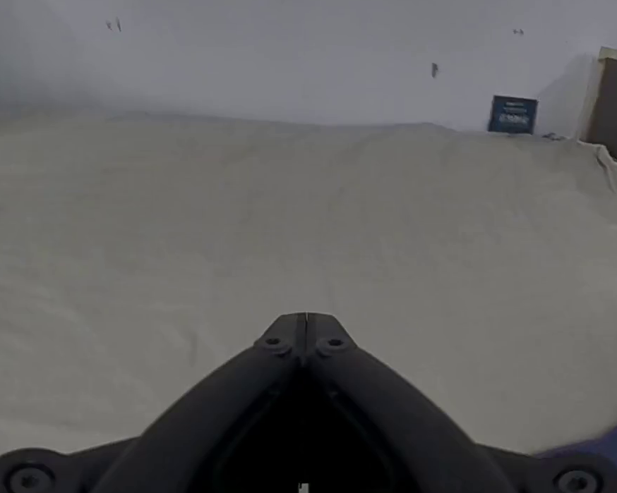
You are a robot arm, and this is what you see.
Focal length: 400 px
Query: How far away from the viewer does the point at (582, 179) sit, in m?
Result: 0.828 m
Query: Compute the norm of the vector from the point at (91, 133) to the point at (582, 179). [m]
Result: 1.216 m
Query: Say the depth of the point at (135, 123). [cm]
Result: 95.5 cm
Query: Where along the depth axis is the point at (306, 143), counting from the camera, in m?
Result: 0.925 m
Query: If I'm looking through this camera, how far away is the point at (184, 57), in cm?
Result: 102.8 cm
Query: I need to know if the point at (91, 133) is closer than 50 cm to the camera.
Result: nope
